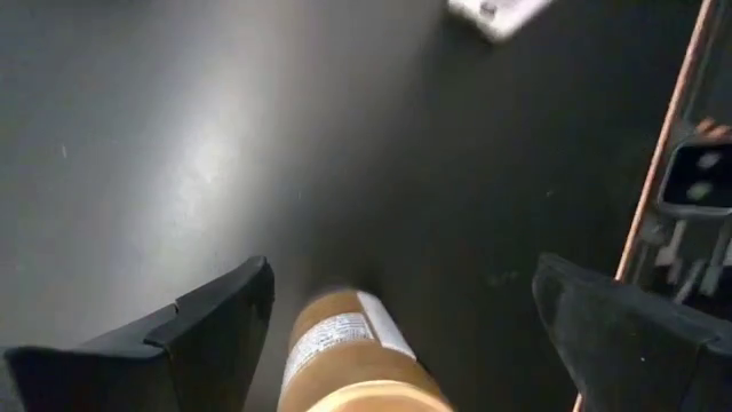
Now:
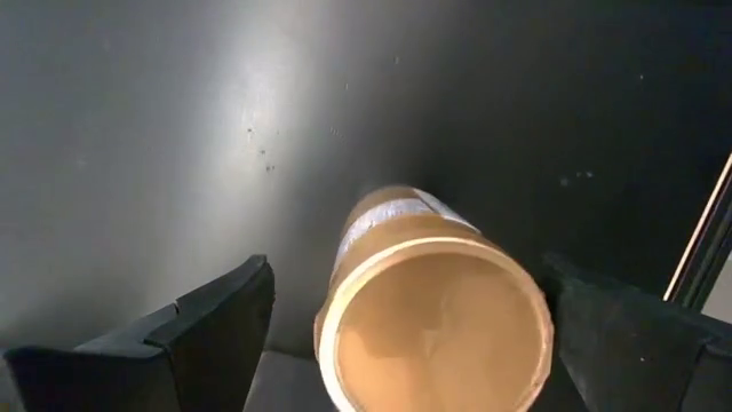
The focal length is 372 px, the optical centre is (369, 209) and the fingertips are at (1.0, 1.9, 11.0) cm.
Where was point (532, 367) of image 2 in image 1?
out of view
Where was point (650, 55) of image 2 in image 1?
[564, 167]
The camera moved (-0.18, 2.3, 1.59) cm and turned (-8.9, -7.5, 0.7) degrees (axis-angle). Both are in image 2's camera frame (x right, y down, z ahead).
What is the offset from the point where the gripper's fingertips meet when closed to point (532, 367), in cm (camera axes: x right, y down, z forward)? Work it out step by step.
Match in image 1: out of view, so can't triangulate
Depth by eye ~ 9.2 cm
Right of the camera = (x - centre x) * depth / focal length = (532 - 369) * 9.2 / 372 = 4.0 cm
Down from the camera = (y - centre y) * depth / focal length = (367 - 209) * 9.2 / 372 = 3.9 cm
From the fingertips = (right, down, depth) - fingertips = (4.0, 3.9, 9.2) - (1.0, 1.9, 11.0) = (3.0, 2.0, -1.8) cm
Between the fingers? maybe
